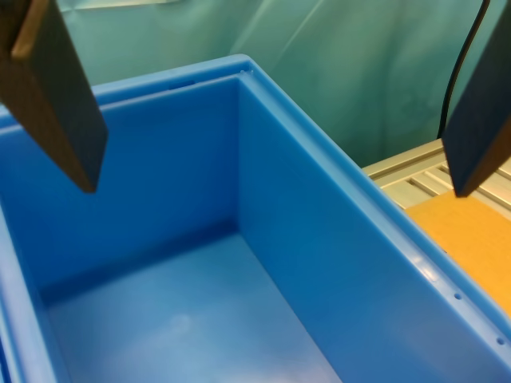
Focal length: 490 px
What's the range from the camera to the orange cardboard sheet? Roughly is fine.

~16 inches

